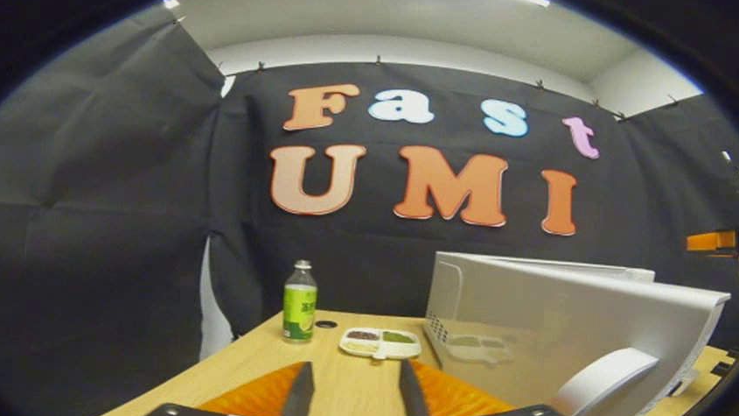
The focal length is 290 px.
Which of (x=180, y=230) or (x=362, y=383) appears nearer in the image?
(x=362, y=383)

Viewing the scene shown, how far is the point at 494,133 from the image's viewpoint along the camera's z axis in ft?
3.03

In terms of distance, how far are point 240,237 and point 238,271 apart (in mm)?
148

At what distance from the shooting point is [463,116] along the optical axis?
0.95m

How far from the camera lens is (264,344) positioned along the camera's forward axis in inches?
17.69

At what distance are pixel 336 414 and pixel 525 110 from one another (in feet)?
3.88

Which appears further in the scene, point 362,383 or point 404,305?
point 404,305

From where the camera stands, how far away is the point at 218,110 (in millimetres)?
1057

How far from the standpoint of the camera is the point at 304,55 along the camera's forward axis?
1172mm

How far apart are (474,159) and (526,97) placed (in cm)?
44.0

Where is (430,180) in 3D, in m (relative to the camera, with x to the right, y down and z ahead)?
(0.202, -0.106, 0.910)

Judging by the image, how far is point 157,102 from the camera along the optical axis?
2.305 feet

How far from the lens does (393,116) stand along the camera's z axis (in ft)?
3.18

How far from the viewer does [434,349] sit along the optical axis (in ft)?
1.71

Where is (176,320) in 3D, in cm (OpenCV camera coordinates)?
(-68.9, 42.6, 74.1)

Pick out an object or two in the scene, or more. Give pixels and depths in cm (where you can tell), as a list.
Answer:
- white divided snack tray [380,341]: 52.6 cm
- glossy white microwave door [575,329]

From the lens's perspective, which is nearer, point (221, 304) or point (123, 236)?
point (123, 236)

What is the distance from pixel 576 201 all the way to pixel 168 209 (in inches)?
56.52
